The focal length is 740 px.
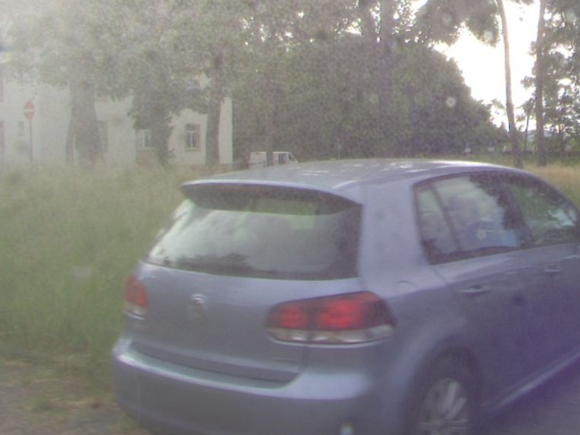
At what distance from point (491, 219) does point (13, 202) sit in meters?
5.41

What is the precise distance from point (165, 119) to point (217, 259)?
28.9 meters

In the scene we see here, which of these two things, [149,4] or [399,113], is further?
[149,4]

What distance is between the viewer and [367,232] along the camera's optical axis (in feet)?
10.5

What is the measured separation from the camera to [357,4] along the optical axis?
863 inches

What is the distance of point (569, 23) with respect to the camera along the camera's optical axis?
5010cm

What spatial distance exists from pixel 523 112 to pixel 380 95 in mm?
32690

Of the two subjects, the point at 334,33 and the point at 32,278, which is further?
the point at 334,33

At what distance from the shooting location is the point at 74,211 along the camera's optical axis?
7.31 metres

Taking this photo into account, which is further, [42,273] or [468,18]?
[468,18]

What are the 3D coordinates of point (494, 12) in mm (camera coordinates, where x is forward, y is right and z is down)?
(20823, 5945, -5764)

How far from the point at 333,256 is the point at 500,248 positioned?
1086 mm

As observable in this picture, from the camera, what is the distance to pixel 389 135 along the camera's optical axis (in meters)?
22.2

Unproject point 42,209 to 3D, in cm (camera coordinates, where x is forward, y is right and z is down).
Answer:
(772, -225, -10)

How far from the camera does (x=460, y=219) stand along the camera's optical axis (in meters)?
4.02

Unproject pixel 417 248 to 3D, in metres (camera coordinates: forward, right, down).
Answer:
(3.36, 0.58, 0.14)

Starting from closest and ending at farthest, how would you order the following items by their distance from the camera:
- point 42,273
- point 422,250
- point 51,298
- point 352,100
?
point 422,250
point 51,298
point 42,273
point 352,100

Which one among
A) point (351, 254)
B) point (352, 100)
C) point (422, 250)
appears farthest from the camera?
point (352, 100)

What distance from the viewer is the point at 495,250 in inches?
152

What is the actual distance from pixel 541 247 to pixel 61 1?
1718 cm

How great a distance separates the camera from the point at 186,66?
3154cm

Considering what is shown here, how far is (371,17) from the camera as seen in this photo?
22.7 meters

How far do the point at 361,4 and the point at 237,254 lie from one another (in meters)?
19.2
